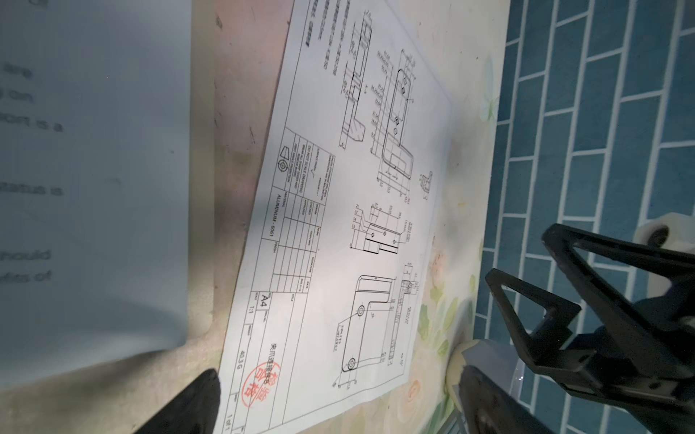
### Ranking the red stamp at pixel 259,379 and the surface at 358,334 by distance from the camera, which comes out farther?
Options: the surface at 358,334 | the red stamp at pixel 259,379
the surface at 358,334

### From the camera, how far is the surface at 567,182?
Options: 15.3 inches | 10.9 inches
15.3 inches

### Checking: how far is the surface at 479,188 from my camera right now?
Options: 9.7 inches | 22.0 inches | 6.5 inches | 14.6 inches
14.6 inches

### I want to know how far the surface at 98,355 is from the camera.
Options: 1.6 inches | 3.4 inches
3.4 inches

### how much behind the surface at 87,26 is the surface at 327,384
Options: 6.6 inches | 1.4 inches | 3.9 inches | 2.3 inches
3.9 inches

